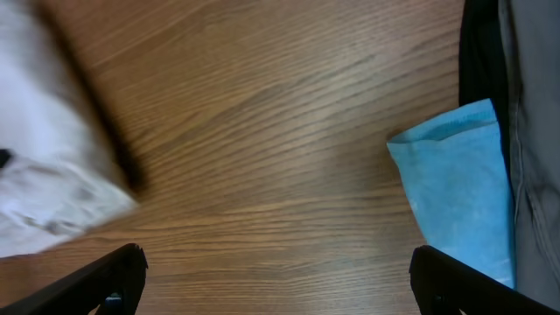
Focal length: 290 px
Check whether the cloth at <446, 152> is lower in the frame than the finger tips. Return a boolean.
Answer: false
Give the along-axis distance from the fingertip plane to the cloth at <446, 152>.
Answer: 15.0 centimeters
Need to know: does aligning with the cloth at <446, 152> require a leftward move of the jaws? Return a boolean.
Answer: false
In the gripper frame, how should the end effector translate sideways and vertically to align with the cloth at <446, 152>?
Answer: right 14.4 centimeters, down 2.6 centimeters
